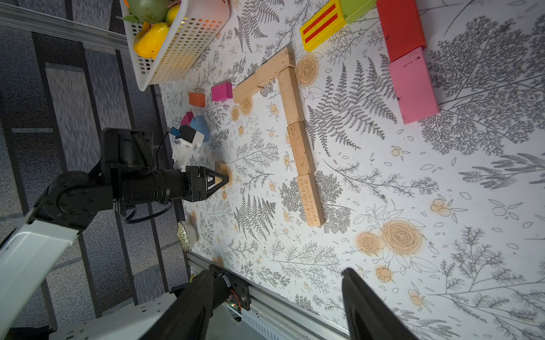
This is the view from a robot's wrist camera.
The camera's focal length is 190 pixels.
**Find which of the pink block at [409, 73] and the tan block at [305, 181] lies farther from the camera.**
tan block

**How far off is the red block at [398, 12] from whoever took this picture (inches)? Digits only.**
7.2

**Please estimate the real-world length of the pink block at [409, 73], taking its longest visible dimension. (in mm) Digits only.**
61

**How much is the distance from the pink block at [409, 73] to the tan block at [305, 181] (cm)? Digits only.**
16.9

